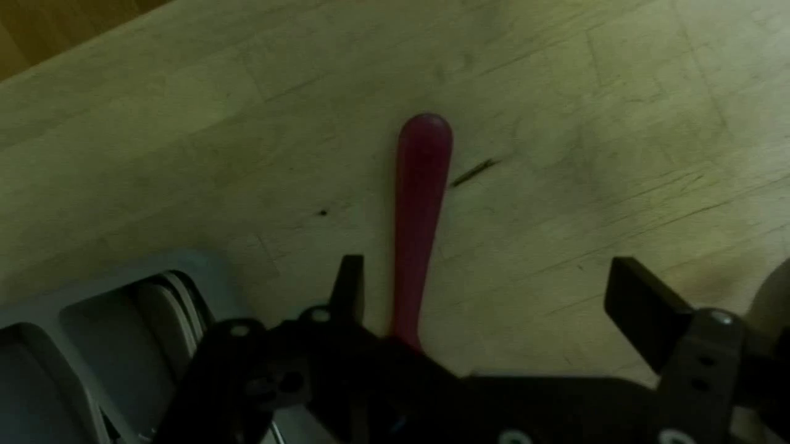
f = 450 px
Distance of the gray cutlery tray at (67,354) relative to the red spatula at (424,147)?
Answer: About 15.2 cm.
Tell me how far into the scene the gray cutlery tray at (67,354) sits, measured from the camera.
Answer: I'd say 16.3 cm.
